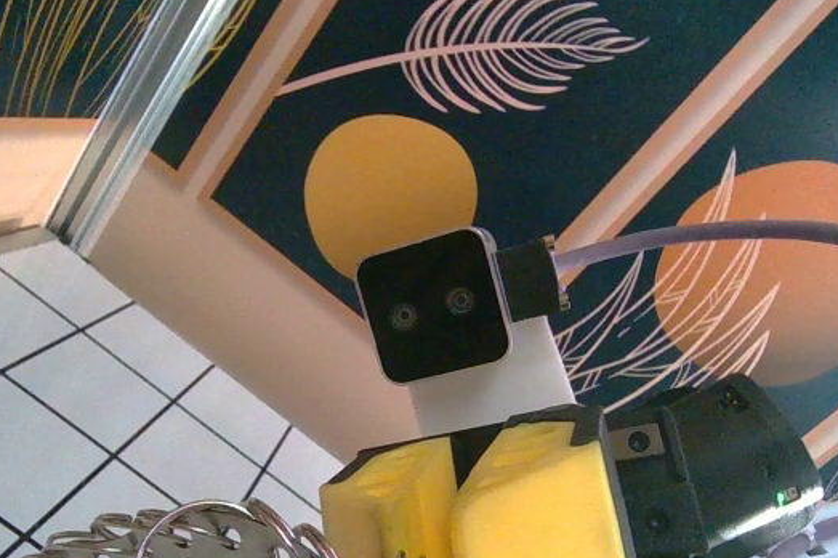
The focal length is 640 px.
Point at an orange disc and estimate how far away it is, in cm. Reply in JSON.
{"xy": [391, 193], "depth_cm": 64.9}
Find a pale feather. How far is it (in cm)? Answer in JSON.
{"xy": [499, 48], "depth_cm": 58.7}
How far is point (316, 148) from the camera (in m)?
0.642
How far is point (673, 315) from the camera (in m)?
0.657
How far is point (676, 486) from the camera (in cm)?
17.5
